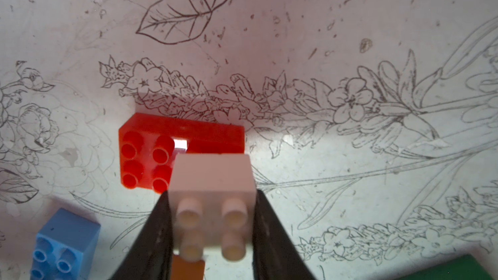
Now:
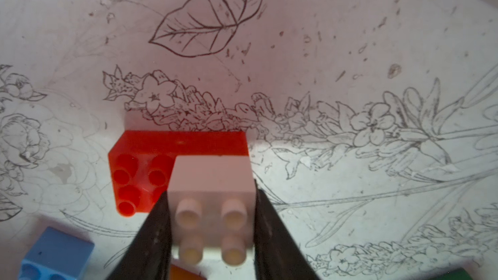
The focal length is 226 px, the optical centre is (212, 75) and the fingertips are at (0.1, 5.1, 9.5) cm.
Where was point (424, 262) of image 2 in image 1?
[425, 247]
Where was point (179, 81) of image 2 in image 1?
[164, 67]
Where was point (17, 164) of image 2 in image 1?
[33, 149]
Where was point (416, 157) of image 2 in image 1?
[400, 132]
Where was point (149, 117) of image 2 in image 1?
[141, 101]
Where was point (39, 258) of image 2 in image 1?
[51, 233]
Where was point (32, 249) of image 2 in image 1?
[45, 225]
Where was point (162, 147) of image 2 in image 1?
[155, 128]
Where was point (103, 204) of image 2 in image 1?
[106, 185]
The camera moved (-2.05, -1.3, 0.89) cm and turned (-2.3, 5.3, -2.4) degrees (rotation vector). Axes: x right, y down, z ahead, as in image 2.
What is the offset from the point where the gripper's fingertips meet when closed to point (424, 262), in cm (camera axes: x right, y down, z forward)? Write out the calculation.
Same point in image 1: (425, 247)
Lens distortion: small
Without the rotation = (425, 247) rotated by (2.3, -5.3, 2.4) degrees = (377, 229)
Parallax in x = 377 − 424 = -47 px
Pixels from centre = 377 − 212 = 165 px
Depth = (focal length × move right − pixels from centre × move ahead) ÷ parallax = (226 × (-2.05) − 165 × 0.89) ÷ (-47) = (-463.3 − 146.85) ÷ (-47) = -610.15 ÷ (-47) = 13.0 cm
Right of the camera ≈ 12.2 cm
Down from the camera ≈ 10.1 cm
Offset = (right, down, depth) − fingertips = (12.2, 10.1, 13.0) − (0.1, 5.1, 9.5) = (12.1, 5.0, 3.5) cm
Would the fingertips close on that exact spot? no
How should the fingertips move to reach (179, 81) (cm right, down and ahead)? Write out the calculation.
Same point in image 1: (164, 67)
Lens distortion: small
Without the rotation = (164, 67) rotated by (2.3, -5.3, 2.4) degrees = (142, 55)
Parallax in x = 142 − 179 = -37 px
Pixels from centre = 142 − 212 = -70 px
Depth = (focal length × move right − pixels from centre × move ahead) ÷ parallax = (226 × (-2.05) − (-70) × 0.89) ÷ (-37) = (-463.3 − (-62.3)) ÷ (-37) = -401 ÷ (-37) = 10.8 cm
Right of the camera = (x − centre x) × depth ÷ focal length = (179 − 212) × 10.8 ÷ 226 = -1.6 cm
Down from the camera = (y − centre y) × depth ÷ focal length = (81 − 75) × 10.8 ÷ 226 = 0.3 cm
Offset = (right, down, depth) − fingertips = (-1.6, 0.3, 10.8) − (0.1, 5.1, 9.5) = (-1.7, -4.8, 1.3) cm
Would the fingertips close on that exact spot? no
